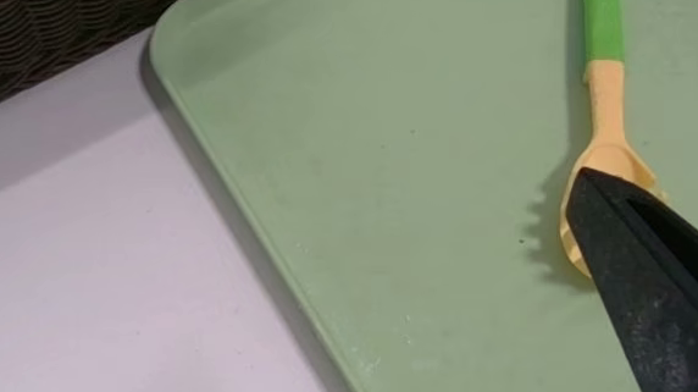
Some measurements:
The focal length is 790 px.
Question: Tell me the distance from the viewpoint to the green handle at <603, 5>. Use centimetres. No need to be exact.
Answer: The green handle at <603, 5> sits about 36 cm away.

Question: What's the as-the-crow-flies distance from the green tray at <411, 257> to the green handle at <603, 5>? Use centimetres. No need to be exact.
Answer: Straight line: 14 cm.

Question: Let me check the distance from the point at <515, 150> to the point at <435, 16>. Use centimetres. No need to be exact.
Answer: I get 8 cm.

